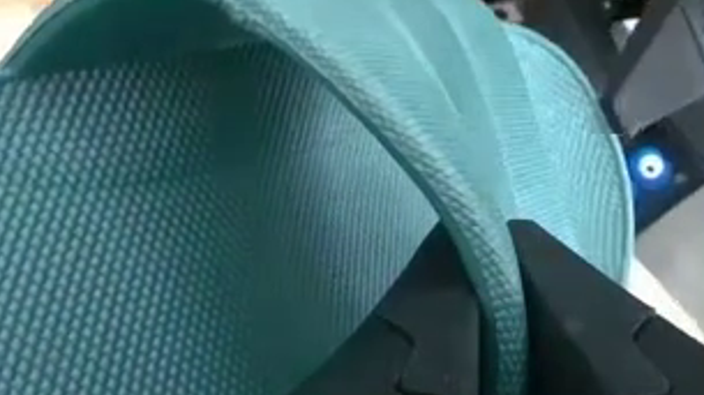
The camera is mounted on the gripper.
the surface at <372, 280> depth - 14 cm
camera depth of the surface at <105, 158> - 13 cm
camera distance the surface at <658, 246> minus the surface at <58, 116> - 233 cm
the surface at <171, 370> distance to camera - 13 cm
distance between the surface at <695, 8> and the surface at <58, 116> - 17 cm
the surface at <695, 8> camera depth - 21 cm
